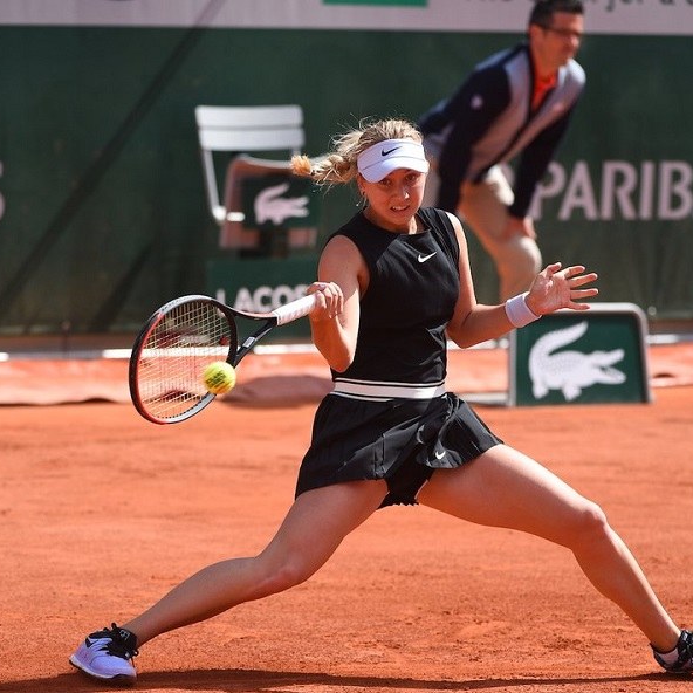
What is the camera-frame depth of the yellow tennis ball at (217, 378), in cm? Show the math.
Edge pixels: (201, 378), (236, 378)
True span parallel to the image plane ≈ 8.5 cm
Span in pixels = 236 - 201 = 35 px
Focal length ≈ 3190 px
Depth = focal length · true span / span in pixels = 3190 · 8.5 / 35 = 774.7 cm
